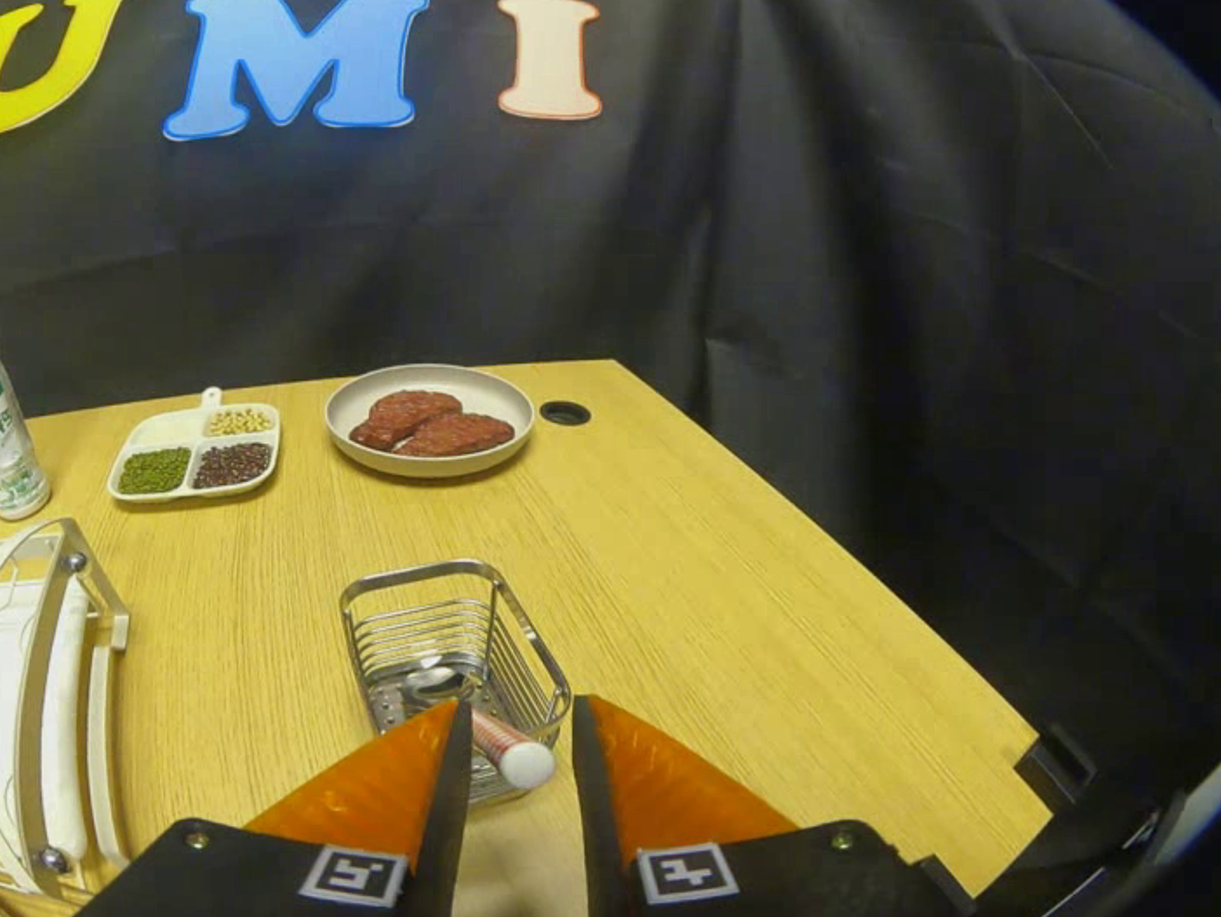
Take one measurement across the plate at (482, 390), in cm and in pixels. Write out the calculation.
Physical size ~ 19.7 cm
Edges: (326, 421), (533, 421)
Size in pixels = 533 - 326 = 207 px
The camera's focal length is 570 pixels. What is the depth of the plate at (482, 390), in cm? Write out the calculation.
Distance = focal length * physical size / size in pixels = 570 * 19.7 / 207 = 54.2 cm
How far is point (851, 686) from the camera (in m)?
0.285
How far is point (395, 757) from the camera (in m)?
0.110
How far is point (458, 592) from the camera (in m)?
0.325
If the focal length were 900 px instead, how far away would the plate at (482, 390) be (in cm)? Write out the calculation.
Distance = focal length * physical size / size in pixels = 900 * 19.7 / 207 = 85.7 cm
